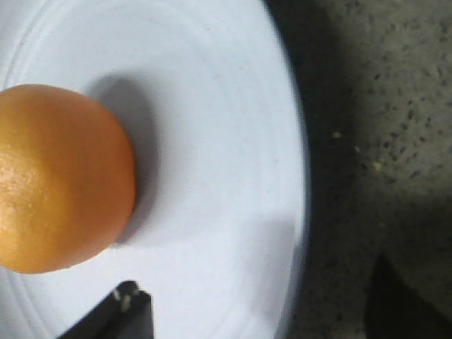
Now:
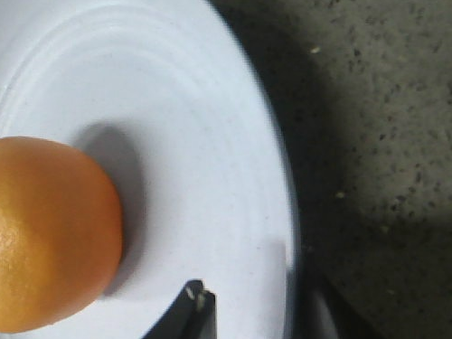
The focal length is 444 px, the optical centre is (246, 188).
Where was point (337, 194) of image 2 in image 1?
[334, 135]
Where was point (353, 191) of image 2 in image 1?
[350, 130]
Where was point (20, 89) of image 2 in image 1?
[32, 45]
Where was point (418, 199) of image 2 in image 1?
[409, 135]
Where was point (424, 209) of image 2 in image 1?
[414, 143]
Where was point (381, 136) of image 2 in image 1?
[377, 76]
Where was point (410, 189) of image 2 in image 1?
[402, 126]
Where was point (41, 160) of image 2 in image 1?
[54, 106]
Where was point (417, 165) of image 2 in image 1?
[409, 102]
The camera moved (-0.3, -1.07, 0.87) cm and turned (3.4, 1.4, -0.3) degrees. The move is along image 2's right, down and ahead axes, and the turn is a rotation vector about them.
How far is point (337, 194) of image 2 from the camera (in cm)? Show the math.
In image 1: (334, 135)
Lens distortion: small
Without the rotation = (334, 135) rotated by (-3.4, -1.4, 0.3) degrees = (323, 162)
Disparity in y = 162 - 194 = -32 px
Pixels from centre = 162 - 188 = -26 px
Depth = (focal length * move down - pixels from centre * move ahead) / disparity = (444 * (-1.07) - (-26) * 0.87) / (-32) = (-475.08 - (-22.62)) / (-32) = -452.46 / (-32) = 14.1 cm
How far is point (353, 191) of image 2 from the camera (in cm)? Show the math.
In image 1: (350, 130)
Lens distortion: small
Without the rotation = (350, 130) rotated by (-3.4, -1.4, 0.3) degrees = (338, 157)
Disparity in y = 157 - 191 = -34 px
Pixels from centre = 157 - 188 = -31 px
Depth = (focal length * move down - pixels from centre * move ahead) / disparity = (444 * (-1.07) - (-31) * 0.87) / (-34) = (-475.08 - (-26.97)) / (-34) = -448.11 / (-34) = 13.2 cm
